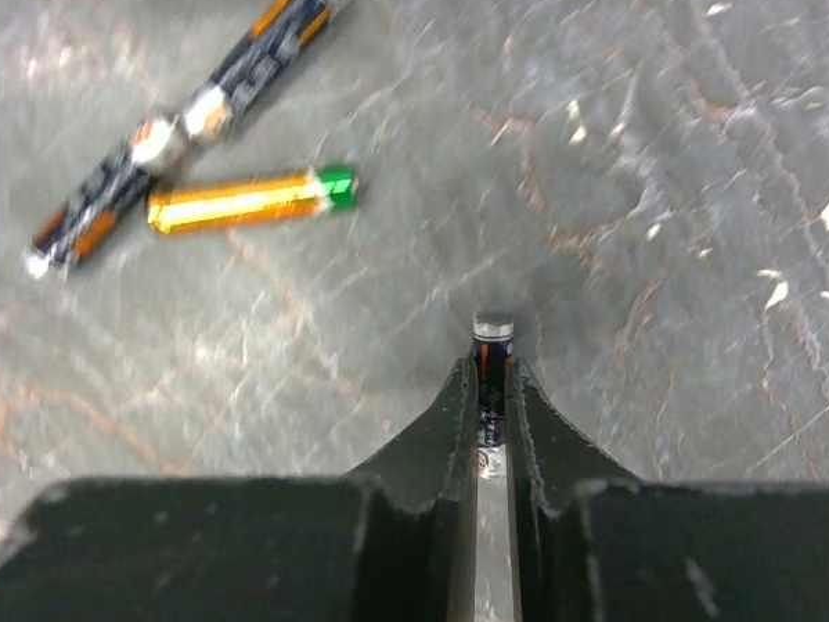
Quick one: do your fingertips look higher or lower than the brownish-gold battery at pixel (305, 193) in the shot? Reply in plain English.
The fingertips are lower in the shot.

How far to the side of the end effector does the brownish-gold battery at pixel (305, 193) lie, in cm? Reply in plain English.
I'd say 3.9 cm left.

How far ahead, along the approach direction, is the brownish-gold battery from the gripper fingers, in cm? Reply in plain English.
I'd say 1.6 cm.

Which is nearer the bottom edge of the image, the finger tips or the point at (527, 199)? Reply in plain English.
The finger tips are nearer the bottom of the image than the point at (527, 199).

